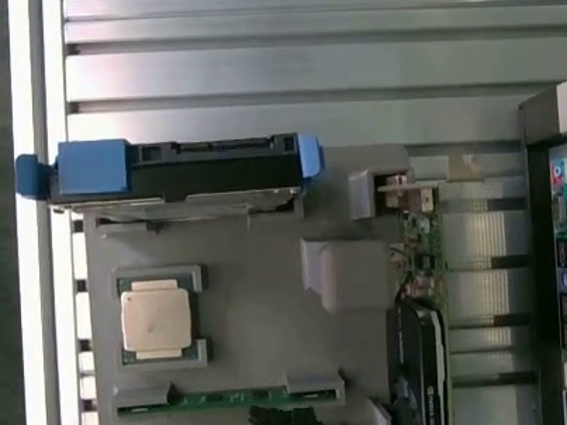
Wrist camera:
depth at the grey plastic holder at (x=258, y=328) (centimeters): 36
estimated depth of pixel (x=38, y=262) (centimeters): 36
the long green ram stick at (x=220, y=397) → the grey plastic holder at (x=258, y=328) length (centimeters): 5
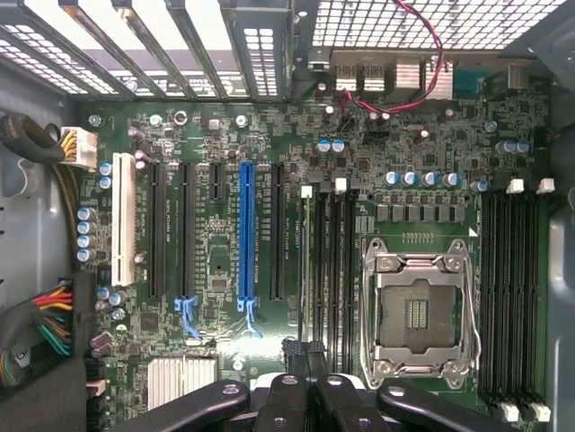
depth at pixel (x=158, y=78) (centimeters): 21
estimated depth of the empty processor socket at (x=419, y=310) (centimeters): 24
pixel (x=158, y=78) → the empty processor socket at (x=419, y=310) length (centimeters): 22
